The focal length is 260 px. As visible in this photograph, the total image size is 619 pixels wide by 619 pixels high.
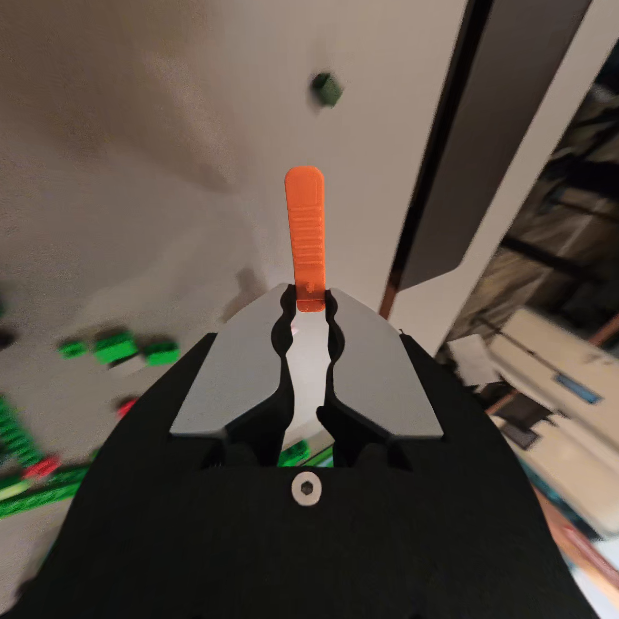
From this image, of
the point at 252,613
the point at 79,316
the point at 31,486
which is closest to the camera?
the point at 252,613

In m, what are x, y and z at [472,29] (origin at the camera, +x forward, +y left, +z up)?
(0.141, -0.088, 0.152)

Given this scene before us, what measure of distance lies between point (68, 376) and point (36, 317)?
0.140ft

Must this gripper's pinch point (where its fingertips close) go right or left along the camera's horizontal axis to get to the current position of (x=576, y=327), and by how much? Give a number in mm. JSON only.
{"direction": "right", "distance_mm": 3087}

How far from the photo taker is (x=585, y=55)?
0.191 meters

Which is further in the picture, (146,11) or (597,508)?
(597,508)

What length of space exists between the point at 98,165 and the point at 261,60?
0.250 feet

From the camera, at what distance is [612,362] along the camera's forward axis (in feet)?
9.041

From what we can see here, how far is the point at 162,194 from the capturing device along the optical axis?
114 mm

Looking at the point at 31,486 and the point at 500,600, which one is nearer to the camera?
the point at 500,600

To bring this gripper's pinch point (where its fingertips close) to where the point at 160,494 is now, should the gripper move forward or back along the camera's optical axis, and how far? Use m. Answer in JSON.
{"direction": "back", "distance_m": 0.095}

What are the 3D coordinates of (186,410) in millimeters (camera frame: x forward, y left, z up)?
(67, 32, -26)

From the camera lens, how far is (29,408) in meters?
0.143

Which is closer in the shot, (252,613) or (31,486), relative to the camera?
(252,613)

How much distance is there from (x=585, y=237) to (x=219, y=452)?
13.221 feet

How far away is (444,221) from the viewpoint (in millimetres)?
231

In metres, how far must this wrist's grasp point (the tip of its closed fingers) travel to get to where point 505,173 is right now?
0.225

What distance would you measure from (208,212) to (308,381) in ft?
0.689

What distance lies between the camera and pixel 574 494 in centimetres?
356.2

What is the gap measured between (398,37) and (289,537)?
190mm

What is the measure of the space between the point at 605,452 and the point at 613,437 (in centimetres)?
19.3

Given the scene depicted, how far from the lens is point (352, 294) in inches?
9.08

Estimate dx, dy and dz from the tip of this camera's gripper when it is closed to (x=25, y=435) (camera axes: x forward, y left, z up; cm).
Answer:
(0.6, 16.4, -8.3)

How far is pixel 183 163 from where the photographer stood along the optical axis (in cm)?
11.2

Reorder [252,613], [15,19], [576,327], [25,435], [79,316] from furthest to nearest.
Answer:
1. [576,327]
2. [25,435]
3. [79,316]
4. [15,19]
5. [252,613]

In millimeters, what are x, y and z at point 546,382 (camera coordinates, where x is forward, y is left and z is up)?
(3449, -3145, -970)

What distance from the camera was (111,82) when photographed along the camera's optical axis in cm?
8.8
